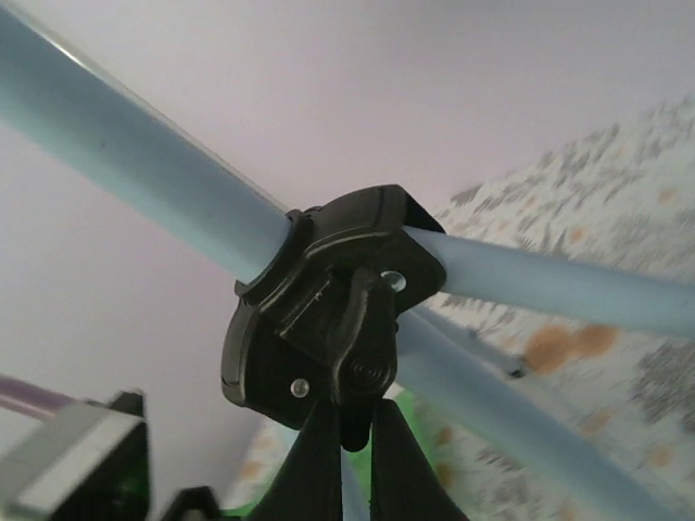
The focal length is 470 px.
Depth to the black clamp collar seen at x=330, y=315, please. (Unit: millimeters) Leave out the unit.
111
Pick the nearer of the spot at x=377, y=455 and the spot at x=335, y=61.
spot at x=377, y=455
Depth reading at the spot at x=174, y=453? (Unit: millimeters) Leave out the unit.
688
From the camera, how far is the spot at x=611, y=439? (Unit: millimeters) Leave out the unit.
304
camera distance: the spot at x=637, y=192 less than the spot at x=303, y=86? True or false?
true
